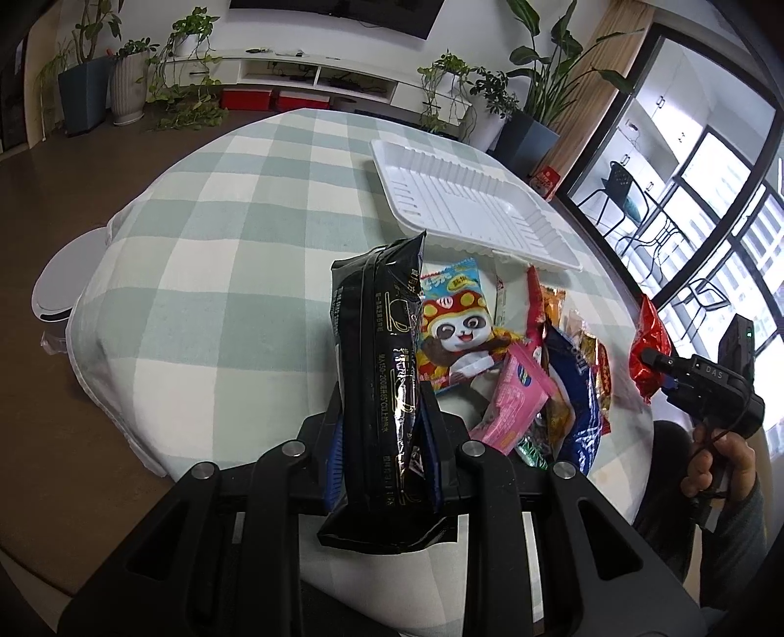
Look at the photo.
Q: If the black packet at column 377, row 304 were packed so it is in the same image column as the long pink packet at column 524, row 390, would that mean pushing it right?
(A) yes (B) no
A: (A) yes
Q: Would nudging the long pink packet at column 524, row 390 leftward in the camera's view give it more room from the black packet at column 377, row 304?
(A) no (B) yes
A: (A) no
